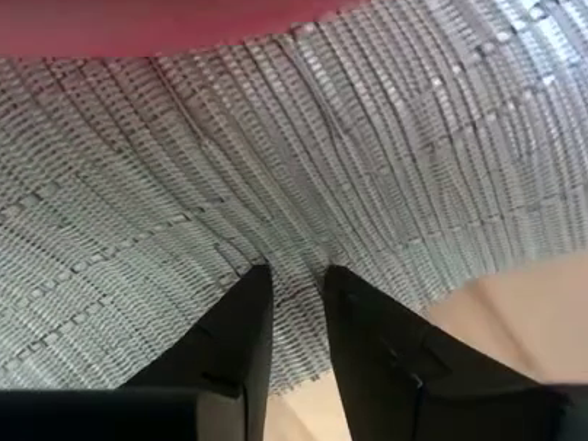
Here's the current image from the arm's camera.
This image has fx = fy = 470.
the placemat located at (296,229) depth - 10 centimetres
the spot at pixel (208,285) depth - 10 centimetres
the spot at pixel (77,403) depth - 3 centimetres
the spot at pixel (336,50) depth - 9 centimetres
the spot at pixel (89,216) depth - 9 centimetres
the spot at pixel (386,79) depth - 9 centimetres
